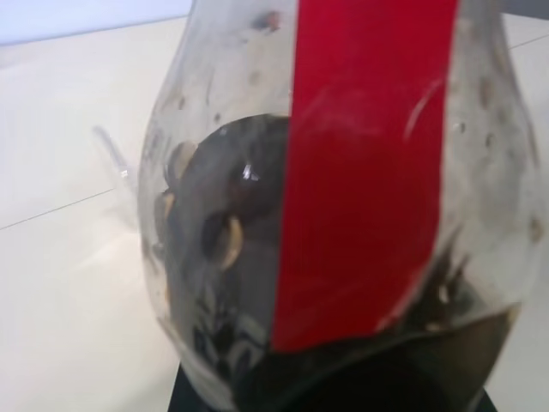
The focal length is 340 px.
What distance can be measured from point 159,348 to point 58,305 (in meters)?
0.052

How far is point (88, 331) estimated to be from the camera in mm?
137

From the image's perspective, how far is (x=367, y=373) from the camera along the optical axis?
98 mm

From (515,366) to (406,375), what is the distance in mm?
73

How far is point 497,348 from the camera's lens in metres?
0.138

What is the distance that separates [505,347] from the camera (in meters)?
0.131

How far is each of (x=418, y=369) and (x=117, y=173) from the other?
0.653ft

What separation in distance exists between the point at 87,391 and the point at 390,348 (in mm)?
107

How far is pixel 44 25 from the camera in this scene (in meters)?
0.438

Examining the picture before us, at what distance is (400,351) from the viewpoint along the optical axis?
0.099 m

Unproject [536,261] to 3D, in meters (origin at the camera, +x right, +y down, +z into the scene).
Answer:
(0.127, 0.026, 0.161)

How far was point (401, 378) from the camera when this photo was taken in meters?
0.083

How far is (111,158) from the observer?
23.0 cm

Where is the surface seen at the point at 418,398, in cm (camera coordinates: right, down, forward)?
(3.3, 4.4, 7.7)

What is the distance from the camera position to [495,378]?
0.405 feet

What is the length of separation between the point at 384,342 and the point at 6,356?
143mm

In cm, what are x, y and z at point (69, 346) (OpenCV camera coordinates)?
(-8.1, 5.5, 13.2)

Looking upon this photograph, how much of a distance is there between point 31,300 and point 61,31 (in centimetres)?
45.1
